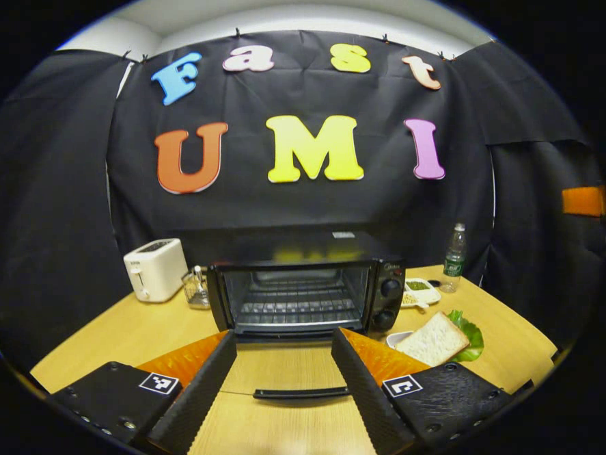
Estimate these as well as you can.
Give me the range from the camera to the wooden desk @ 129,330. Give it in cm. It's 33.8 cm away.
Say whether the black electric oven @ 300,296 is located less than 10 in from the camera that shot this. No.
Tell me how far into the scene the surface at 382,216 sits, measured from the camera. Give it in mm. About 748 mm.
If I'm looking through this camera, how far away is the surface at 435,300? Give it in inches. About 17.8 in.
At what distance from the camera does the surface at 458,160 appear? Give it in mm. Somewhere near 723 mm.
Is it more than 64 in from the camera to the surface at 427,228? No.
